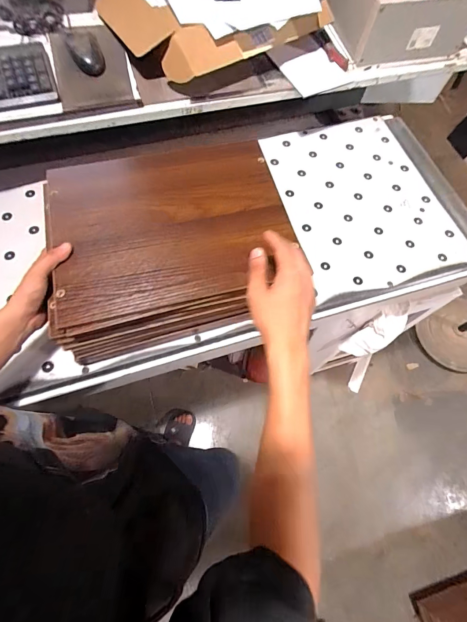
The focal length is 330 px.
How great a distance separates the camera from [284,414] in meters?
0.354

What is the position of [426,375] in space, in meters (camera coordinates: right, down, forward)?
(0.892, 0.300, 1.515)

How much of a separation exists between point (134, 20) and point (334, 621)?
1.989 metres

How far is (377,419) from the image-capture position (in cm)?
142.4

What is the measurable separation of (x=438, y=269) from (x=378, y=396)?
97.3 centimetres

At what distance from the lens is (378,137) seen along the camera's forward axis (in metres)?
0.814

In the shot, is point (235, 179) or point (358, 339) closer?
point (235, 179)

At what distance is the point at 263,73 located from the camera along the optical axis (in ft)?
2.375

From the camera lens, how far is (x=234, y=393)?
151.0 cm

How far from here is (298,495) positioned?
0.317m

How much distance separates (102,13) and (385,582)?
6.615 feet

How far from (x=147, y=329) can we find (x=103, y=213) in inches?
8.29

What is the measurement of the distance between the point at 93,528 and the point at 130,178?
0.573 metres

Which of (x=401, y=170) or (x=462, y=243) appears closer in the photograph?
(x=462, y=243)

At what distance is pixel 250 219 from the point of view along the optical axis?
55.7cm

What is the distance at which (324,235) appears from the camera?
70.8cm

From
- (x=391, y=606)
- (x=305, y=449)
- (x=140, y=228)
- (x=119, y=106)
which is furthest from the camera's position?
(x=391, y=606)

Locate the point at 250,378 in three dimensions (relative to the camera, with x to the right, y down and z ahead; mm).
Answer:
(77, 315, 1529)

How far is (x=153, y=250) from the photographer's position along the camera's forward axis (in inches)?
20.63

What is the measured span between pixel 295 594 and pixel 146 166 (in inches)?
25.12

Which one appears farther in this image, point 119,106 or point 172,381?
point 172,381

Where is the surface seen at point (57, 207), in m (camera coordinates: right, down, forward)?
(-0.293, -0.173, 0.545)

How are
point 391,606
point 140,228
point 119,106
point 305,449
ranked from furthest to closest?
point 391,606
point 119,106
point 140,228
point 305,449
